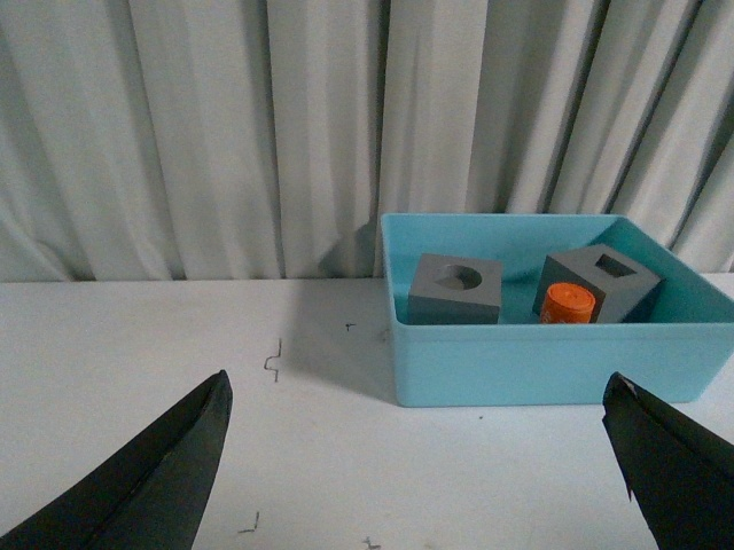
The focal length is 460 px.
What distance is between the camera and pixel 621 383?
3.76 inches

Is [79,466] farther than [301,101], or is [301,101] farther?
[301,101]

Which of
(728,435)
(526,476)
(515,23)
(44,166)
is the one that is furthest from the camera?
(44,166)

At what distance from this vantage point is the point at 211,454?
90 millimetres

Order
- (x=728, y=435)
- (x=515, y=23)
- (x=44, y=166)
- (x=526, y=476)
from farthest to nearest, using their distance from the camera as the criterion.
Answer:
(x=44, y=166) → (x=515, y=23) → (x=728, y=435) → (x=526, y=476)

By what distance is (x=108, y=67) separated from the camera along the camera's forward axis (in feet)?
1.563

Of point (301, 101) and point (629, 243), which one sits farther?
point (629, 243)

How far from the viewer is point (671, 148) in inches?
21.52

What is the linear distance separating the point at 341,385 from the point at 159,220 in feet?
1.070

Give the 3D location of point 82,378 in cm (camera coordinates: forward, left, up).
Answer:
(46.8, 29.3, -10.0)

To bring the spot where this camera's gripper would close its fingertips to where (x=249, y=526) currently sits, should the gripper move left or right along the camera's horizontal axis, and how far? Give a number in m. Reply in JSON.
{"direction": "left", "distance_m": 0.096}

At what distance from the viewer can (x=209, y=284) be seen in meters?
0.620

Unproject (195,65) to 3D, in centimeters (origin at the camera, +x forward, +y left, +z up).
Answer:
(47.3, 17.8, 22.5)

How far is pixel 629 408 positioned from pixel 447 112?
467 millimetres

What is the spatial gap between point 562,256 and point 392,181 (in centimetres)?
21.5

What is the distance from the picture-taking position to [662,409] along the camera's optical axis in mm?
86

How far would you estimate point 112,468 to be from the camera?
7.0cm

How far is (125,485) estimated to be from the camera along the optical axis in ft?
0.220

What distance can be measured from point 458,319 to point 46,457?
1.254ft

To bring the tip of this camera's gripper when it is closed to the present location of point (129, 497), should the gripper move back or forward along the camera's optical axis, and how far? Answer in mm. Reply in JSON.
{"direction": "back", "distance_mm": 37}

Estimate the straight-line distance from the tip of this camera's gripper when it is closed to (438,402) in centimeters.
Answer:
34.8

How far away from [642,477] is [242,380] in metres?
0.424

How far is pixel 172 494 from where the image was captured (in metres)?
0.076

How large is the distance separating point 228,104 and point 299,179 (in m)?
0.111

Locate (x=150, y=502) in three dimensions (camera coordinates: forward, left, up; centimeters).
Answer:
(7.0, 3.3, -3.4)

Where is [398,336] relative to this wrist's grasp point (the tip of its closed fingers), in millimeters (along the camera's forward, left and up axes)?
(284, -18, -25)

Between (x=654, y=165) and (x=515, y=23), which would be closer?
(x=515, y=23)
